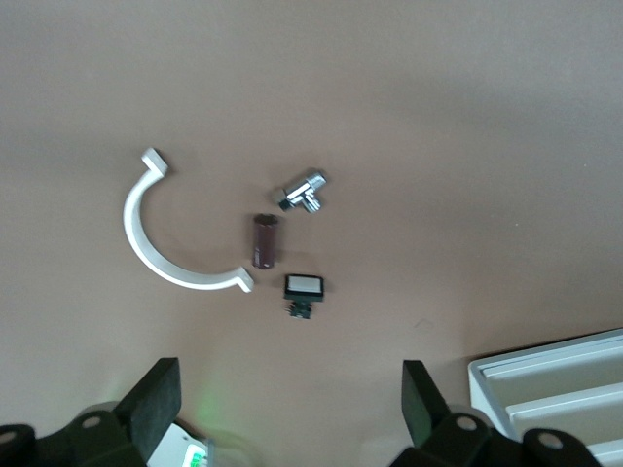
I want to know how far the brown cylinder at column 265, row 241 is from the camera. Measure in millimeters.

Somewhere near 439 millimeters.

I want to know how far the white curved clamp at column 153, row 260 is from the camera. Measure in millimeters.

Somewhere near 457 millimeters.

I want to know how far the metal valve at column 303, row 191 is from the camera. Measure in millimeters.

Somewhere near 416 millimeters.

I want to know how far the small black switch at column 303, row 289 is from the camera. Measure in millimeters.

Somewhere near 469 millimeters.

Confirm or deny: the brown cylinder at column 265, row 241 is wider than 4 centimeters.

no

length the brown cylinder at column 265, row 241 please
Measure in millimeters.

I'd guess 66 millimeters.

